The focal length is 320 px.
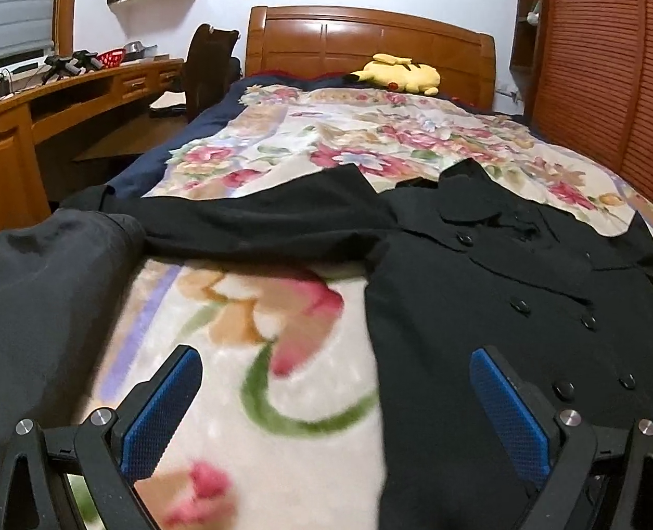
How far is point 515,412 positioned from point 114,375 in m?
0.22

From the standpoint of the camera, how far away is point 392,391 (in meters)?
0.18

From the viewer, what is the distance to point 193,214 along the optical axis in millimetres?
326

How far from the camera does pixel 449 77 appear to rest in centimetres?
133.7

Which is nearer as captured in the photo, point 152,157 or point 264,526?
point 264,526

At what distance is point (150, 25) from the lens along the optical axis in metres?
1.15

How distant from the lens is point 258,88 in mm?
1112

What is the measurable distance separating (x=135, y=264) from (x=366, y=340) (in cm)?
21.6

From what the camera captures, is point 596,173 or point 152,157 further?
point 596,173

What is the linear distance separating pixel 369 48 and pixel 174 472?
64.36 inches

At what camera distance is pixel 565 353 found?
20.4 cm

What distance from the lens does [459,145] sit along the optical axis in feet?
2.38

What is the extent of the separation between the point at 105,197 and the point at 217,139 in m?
0.34

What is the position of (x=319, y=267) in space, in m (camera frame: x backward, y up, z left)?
(-0.288, -0.002, 0.007)

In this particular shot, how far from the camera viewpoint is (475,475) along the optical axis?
13.5 centimetres

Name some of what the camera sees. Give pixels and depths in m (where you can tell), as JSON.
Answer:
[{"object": "dark grey garment", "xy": [20, 306]}, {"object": "floral blanket", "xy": [259, 327], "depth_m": 0.226}]

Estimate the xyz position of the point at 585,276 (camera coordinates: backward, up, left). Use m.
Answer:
(-0.290, -0.016, -0.306)

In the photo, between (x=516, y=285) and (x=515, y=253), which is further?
(x=515, y=253)
